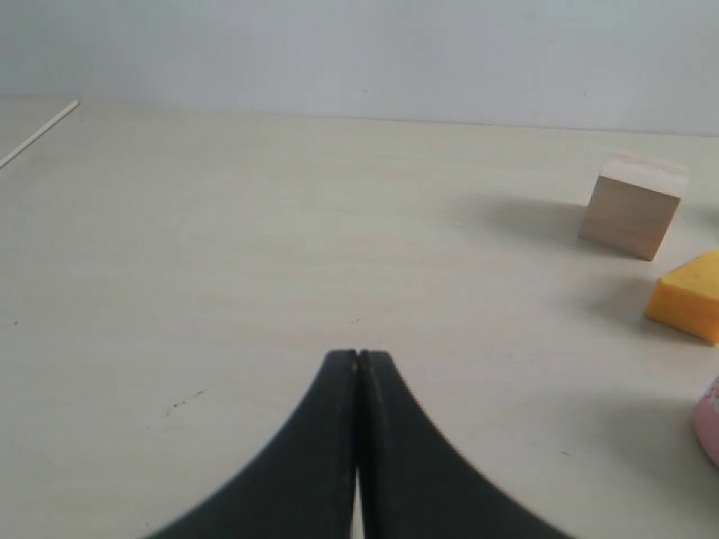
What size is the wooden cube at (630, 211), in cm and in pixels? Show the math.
Real size ~ 8.0 cm
Edge pixels: (617, 251), (649, 159)
Apparent size = sqrt((649 - 617)**2 + (251 - 159)**2) = 97 px
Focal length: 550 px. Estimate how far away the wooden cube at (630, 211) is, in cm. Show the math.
Depth = focal length * real size / apparent size = 550 * 8.0 / 97 = 45.4 cm
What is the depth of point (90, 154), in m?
0.568
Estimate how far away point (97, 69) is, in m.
0.653
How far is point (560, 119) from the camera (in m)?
0.656
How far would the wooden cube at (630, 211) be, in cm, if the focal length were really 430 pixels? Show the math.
Depth = focal length * real size / apparent size = 430 * 8.0 / 97 = 35.5 cm
